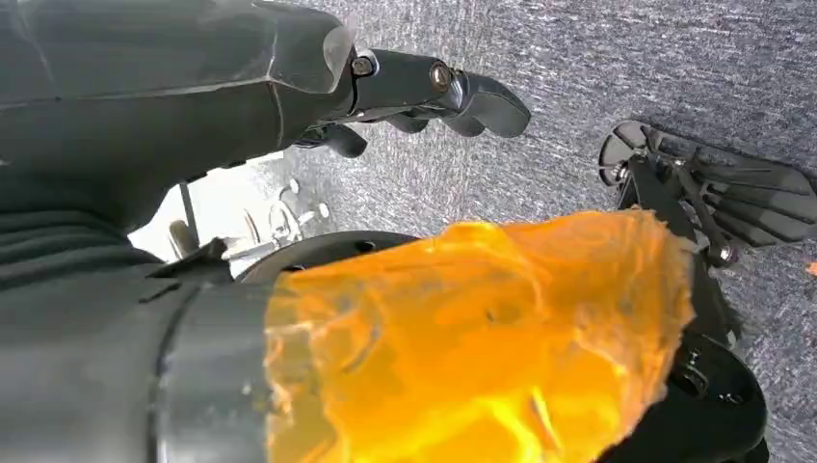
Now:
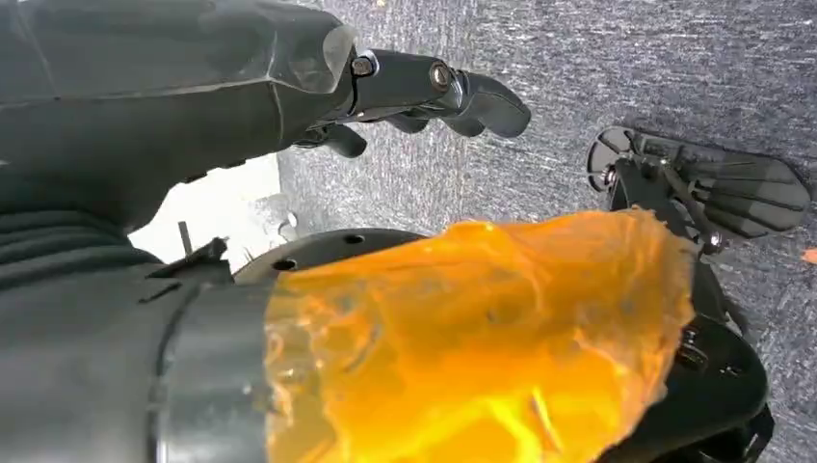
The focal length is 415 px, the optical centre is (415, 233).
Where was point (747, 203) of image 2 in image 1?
[758, 210]
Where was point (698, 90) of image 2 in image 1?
[723, 90]
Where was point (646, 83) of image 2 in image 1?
[669, 78]
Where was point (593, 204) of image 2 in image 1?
[601, 197]
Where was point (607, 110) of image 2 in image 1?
[625, 102]
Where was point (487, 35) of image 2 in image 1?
[508, 12]
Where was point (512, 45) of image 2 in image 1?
[532, 26]
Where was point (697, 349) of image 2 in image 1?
[697, 371]
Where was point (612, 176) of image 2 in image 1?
[624, 172]
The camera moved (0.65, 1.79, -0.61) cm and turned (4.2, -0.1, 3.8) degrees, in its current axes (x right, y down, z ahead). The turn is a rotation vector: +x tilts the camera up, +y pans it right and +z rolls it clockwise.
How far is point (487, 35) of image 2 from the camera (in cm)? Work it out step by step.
In image 1: (508, 12)
Lens distortion: small
Corrected for the turn = (508, 12) rotated by (-4.2, 0.1, -3.8) degrees = (492, 44)
Shift in y = 44 - 35 = 9 px, too small to triangulate
Estimated depth ~ 66.4 cm
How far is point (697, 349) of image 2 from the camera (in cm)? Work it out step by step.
In image 1: (697, 371)
Lens distortion: small
Corrected for the turn = (697, 371) rotated by (-4.2, 0.1, -3.8) degrees = (715, 386)
Shift in y = 386 - 349 = 37 px
Pixels from centre = 386 - 233 = 153 px
Depth = (focal length * move down - pixels from centre * move ahead) / shift = (415 * 1.79 - 153 * (-0.61)) / 37 = (742.85 - (-93.33)) / 37 = 836.18 / 37 = 22.6 cm
